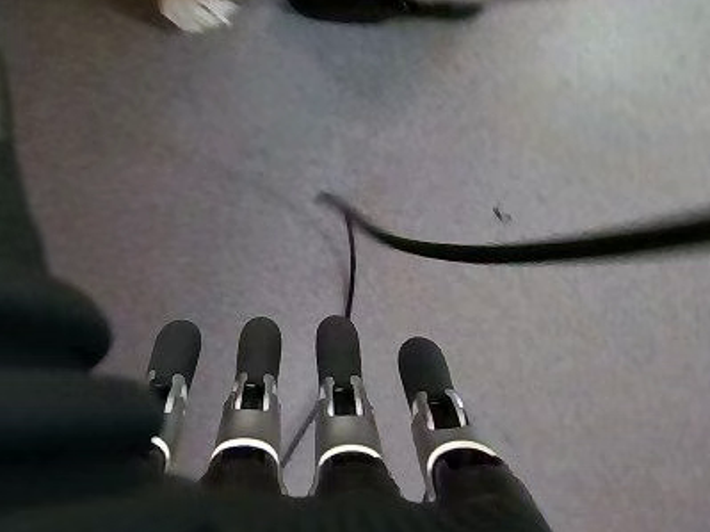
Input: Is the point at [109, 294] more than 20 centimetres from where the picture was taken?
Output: yes
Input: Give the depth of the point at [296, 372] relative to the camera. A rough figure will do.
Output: about 57 centimetres
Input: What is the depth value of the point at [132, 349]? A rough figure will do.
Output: about 56 centimetres
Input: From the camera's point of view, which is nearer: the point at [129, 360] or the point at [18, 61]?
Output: the point at [18, 61]
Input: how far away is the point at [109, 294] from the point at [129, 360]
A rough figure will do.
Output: about 7 centimetres
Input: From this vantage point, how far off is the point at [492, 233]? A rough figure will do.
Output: about 53 centimetres
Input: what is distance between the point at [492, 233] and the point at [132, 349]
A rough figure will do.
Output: about 37 centimetres
